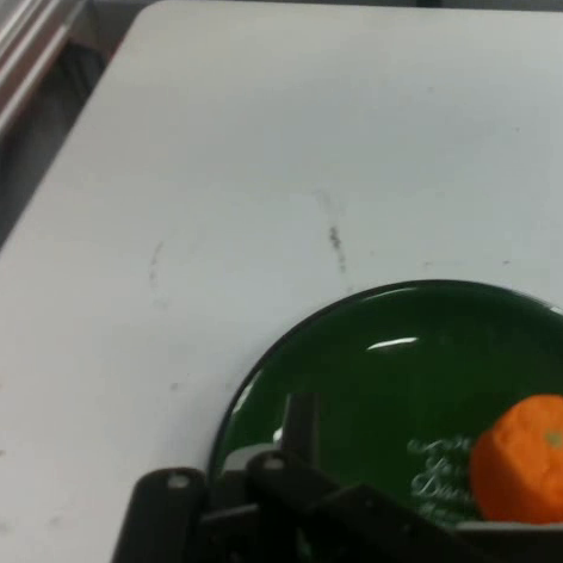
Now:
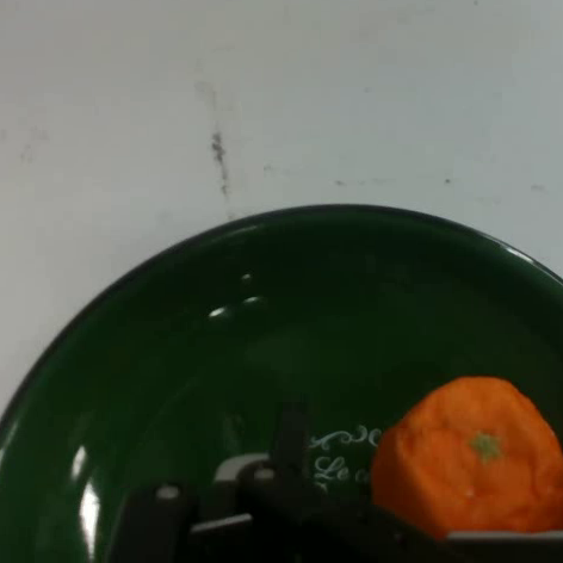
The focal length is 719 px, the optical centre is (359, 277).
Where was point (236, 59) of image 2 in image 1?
[342, 173]
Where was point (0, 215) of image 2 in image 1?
[183, 288]
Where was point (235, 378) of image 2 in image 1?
[366, 402]
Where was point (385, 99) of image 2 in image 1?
[455, 202]
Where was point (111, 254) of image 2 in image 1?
[266, 316]
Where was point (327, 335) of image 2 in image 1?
[428, 372]
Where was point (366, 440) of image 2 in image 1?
[461, 446]
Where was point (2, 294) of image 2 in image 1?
[192, 344]
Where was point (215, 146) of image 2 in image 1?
[332, 237]
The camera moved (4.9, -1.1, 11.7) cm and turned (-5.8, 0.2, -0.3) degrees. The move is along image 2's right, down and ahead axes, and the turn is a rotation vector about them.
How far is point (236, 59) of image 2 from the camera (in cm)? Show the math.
Same point in image 1: (342, 173)
Lens distortion: small
Corrected for the turn = (342, 173) rotated by (5.8, -0.2, 0.3) degrees = (340, 97)
Parallax in x = 340 - 236 = 104 px
Pixels from centre = 340 - 359 = -19 px
Depth = (focal length × move right - pixels from centre × move ahead) / parallax = (719 × 4.9 - (-19) × 11.7) / 104 = (3523.1 - (-222.3)) / 104 = 3745.4 / 104 = 36.0 cm
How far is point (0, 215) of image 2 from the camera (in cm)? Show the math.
Same point in image 1: (183, 288)
Lens distortion: small
Corrected for the turn = (183, 288) rotated by (5.8, -0.2, 0.3) degrees = (180, 214)
Parallax in x = 180 - 0 = 180 px
Pixels from centre = 180 - 359 = -179 px
Depth = (focal length × move right - pixels from centre × move ahead) / parallax = (719 × 4.9 - (-179) × 11.7) / 180 = (3523.1 - (-2094.3)) / 180 = 5617.4 / 180 = 31.2 cm
